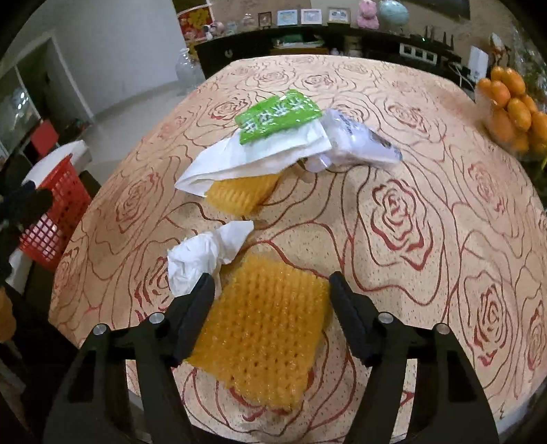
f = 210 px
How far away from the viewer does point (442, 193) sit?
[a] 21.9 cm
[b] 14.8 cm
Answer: [b]
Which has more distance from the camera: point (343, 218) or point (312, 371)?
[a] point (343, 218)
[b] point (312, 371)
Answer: [a]
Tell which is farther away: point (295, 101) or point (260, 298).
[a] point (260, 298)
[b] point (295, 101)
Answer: [b]
